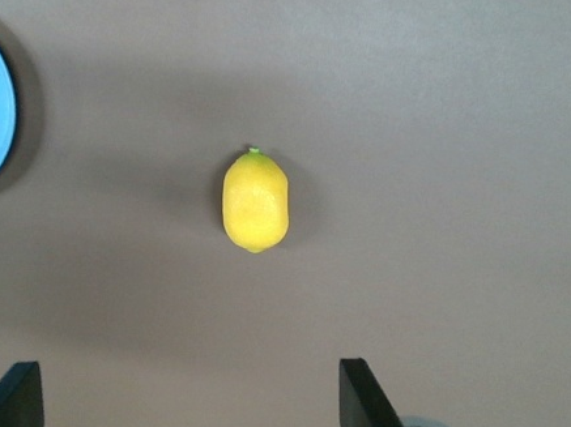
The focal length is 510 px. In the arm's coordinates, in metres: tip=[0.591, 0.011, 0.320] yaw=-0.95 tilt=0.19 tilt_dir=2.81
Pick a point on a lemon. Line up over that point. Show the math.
Lemon: pixel (255, 187)
Going straight down, the gripper lands at: (259, 182)
Gap right in the image ≈ -0.004 m
Gap up in the image ≈ -0.003 m
Image right, in the arm's axes = (cos(yaw), sin(yaw)) = (cos(-0.95), sin(-0.95)) = (0.582, -0.813)
Image up, in the arm's axes = (-sin(yaw), cos(yaw)) = (0.813, 0.582)
Move = gap right * image right + gap up * image up = -0.004 * (0.582, -0.813) + (-0.003) * (0.813, 0.582) = (-0.005, 0.002) m
Goal = tip + move = (0.591, 0.011) + (-0.005, 0.002) = (0.586, 0.013) m
Length of the move = sqrt((-0.005)^2 + 0.002^2) = 0.005 m
Lined up to begin with (within 0.02 m)? 0.005 < 0.02, so yes
